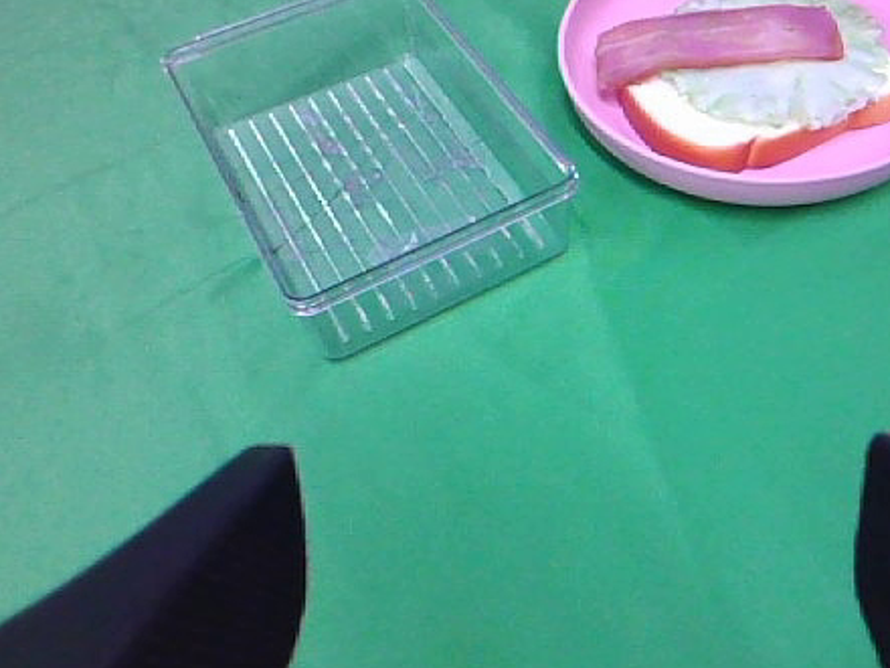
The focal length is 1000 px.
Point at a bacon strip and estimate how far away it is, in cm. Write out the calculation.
Pixel: (636, 49)
Endpoints: (597, 62), (836, 23)
Size in the image = √((836 − 597)² + (62 − 23)²) = 242 px
Physical size ≈ 12.4 cm
Depth = focal length × physical size ÷ size in the image = 1000 × 12.4 ÷ 242 = 51.2 cm
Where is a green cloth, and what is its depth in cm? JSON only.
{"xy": [583, 488], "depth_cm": 38.7}
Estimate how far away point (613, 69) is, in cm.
51.5
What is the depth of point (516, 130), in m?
0.47
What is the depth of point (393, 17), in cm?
54.6
